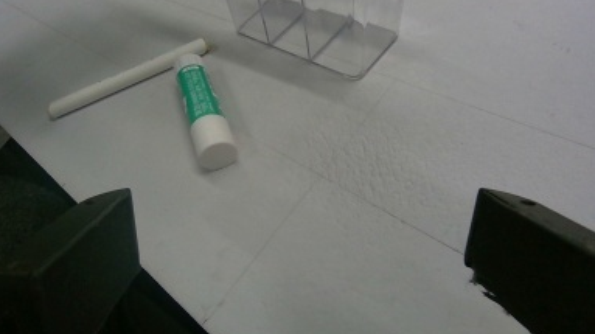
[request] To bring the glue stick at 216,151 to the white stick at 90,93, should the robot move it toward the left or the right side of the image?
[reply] Left.
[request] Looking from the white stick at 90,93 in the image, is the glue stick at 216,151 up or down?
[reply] Down.
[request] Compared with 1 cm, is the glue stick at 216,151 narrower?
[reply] No.
